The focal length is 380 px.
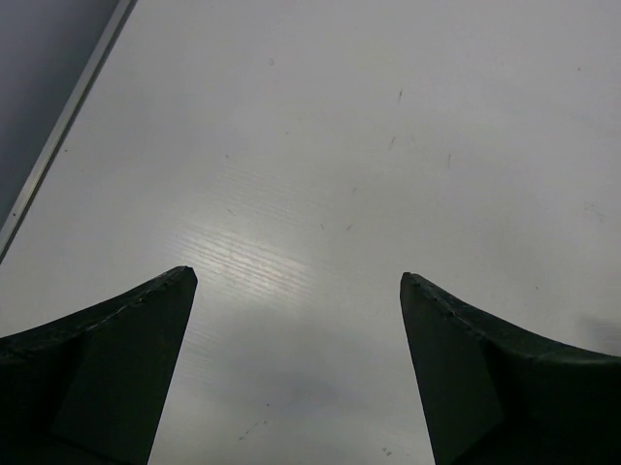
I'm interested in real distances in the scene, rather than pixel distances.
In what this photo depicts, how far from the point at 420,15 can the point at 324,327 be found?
363 mm

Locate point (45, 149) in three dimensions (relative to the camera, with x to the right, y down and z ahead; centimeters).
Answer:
(-26.0, -8.5, 36.9)

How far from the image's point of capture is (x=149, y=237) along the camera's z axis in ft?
1.17

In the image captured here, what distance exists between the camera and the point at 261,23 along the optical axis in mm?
408

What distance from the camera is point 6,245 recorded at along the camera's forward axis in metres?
0.35

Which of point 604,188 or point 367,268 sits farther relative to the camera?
point 604,188

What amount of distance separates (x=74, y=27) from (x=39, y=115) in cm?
9.8

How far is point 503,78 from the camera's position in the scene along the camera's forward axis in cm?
42.7

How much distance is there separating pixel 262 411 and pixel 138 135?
0.29 meters

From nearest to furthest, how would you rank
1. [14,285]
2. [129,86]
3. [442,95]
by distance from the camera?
[14,285]
[129,86]
[442,95]

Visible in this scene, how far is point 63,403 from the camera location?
2.85 inches

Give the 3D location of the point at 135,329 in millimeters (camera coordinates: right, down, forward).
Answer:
(-47, 25, 102)

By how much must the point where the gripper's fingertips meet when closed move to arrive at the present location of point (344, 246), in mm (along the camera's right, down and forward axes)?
(40, -6, 227)

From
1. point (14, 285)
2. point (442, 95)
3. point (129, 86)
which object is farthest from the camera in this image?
point (442, 95)

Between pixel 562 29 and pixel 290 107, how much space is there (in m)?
0.34

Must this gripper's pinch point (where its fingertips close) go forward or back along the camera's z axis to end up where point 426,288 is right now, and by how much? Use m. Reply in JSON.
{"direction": "back", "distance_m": 0.029}

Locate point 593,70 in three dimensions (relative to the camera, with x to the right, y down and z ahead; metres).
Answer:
(0.332, -0.195, 0.442)

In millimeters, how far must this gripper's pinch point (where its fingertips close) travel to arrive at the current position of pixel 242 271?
221

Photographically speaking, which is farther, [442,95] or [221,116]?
[442,95]

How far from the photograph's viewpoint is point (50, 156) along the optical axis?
0.36 meters

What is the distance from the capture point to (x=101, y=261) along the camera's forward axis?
0.35m

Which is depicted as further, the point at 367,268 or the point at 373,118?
the point at 373,118

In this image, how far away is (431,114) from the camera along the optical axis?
41.0 centimetres

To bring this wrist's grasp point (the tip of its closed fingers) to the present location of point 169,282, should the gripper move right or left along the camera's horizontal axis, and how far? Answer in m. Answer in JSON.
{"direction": "left", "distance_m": 0.041}

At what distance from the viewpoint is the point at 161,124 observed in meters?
0.38

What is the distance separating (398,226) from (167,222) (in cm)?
22.6

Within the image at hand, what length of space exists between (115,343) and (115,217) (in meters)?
0.30
